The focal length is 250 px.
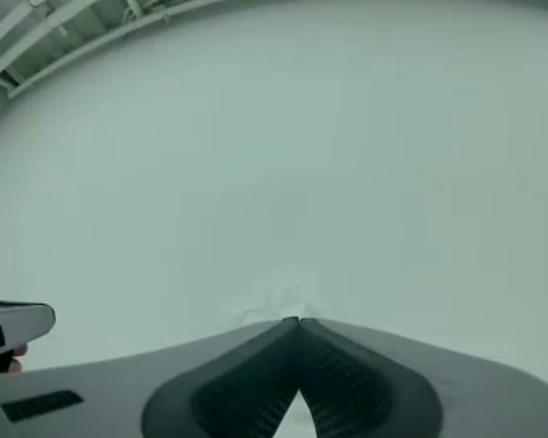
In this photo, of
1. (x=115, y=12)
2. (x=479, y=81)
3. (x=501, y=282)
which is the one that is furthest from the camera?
(x=115, y=12)

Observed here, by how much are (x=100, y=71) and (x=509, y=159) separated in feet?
6.83

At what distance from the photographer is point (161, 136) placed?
2.849ft

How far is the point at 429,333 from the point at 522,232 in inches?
15.30

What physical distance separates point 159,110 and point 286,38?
2.101ft

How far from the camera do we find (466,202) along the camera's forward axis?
1.808 feet

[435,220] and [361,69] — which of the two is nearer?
[435,220]

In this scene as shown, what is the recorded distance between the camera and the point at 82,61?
1.37 meters

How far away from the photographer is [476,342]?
44.1cm

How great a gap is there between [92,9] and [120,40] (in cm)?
60.8

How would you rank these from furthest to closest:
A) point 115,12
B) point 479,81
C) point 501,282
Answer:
point 115,12 → point 479,81 → point 501,282

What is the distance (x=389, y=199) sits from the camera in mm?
601

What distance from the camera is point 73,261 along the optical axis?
0.77m

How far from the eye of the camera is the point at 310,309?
55.5cm

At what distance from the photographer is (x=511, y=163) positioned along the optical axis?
0.55 metres

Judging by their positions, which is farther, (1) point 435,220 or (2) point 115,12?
(2) point 115,12

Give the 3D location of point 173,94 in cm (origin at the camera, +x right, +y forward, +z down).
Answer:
(-44.4, 95.1, -52.5)

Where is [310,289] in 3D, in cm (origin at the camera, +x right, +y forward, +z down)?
(8.5, 57.2, 16.7)

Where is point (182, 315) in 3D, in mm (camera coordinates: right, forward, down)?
(-238, 622, 255)

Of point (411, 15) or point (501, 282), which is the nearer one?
point (501, 282)

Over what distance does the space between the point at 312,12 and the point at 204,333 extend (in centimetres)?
141.8

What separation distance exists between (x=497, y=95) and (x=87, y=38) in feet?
9.32

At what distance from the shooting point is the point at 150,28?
1.23 meters
